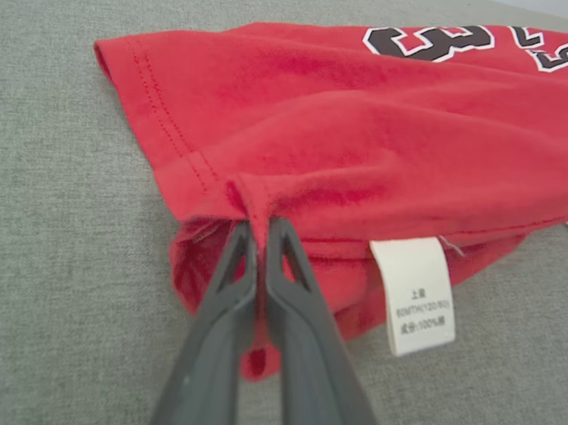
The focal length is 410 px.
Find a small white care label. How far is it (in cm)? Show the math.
Position in the image: (411, 259)
Endpoints: (405, 239), (427, 347)
Apparent span = √((427 − 405)² + (347 − 239)²) = 110 px
True span ≈ 3.1 cm
Distance from the camera = focal length × true span ÷ apparent span = 410 × 3.1 ÷ 110 = 11.6 cm
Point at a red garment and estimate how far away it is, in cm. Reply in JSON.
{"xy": [475, 135], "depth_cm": 16.8}
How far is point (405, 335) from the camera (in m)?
0.111
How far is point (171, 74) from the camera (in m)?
0.179
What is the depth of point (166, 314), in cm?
13.3
